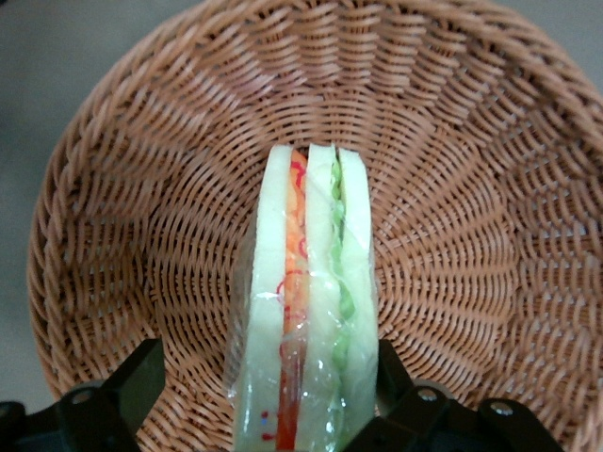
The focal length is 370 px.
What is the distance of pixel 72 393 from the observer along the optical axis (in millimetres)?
102

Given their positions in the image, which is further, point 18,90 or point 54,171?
point 18,90

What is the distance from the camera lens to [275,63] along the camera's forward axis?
18.4cm

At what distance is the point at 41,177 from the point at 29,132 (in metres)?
0.027

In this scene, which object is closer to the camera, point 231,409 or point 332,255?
point 332,255

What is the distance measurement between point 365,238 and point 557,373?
0.134 metres

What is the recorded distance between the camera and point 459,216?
8.00 inches

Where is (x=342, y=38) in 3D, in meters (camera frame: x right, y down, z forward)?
(0.019, -0.093, 0.176)

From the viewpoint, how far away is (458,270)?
207 millimetres

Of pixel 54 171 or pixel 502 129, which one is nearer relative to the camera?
pixel 54 171

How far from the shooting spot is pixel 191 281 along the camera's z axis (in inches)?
8.31

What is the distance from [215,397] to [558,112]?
23.4 cm

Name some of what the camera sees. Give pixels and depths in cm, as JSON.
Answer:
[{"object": "upright sandwich", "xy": [306, 301], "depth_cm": 14.2}, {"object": "basket", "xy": [123, 236], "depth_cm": 19.5}]

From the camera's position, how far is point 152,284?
0.692ft

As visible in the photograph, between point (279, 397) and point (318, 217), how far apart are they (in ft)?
0.243

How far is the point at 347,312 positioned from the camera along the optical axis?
0.466ft

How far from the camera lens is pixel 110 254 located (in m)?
0.191

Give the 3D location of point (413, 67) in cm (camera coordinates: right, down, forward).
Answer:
(5.5, -8.3, 18.4)
